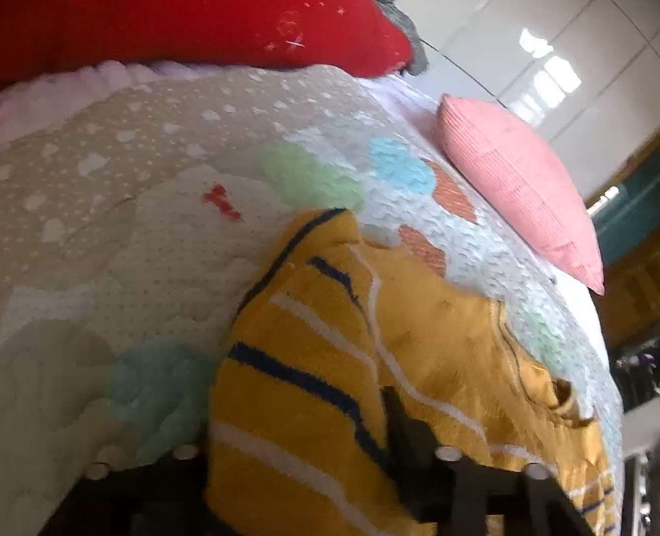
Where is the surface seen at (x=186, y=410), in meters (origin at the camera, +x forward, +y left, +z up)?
(0.072, 0.039, -0.038)

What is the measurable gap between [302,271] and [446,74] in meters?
1.965

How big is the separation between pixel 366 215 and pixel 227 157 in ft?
0.295

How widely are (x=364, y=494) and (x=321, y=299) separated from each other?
0.058 meters

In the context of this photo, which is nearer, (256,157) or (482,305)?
(256,157)

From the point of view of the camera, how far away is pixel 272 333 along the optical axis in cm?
8.4

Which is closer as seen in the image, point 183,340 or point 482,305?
point 183,340

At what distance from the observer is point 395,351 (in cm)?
13.2

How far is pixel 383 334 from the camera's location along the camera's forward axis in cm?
13.3

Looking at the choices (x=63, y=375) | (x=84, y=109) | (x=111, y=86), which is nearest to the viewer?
(x=63, y=375)

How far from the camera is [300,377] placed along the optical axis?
7.4 centimetres

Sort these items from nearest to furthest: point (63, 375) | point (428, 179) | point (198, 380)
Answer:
point (63, 375), point (198, 380), point (428, 179)

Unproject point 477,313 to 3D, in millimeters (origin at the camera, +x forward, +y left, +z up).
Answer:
(183, -95, -27)

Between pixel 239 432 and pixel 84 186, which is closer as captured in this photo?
pixel 239 432

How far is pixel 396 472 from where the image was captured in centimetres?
6.9

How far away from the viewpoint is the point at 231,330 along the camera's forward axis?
9.2cm

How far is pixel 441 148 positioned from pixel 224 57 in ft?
1.265

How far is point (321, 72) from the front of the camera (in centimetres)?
34.5

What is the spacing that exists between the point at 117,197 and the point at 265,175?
0.257 ft

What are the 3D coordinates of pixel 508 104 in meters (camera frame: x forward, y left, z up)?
(1.453, -1.059, 1.020)

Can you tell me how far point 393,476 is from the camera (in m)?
0.070

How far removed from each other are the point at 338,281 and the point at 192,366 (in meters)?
0.053

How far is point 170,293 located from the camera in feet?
0.292
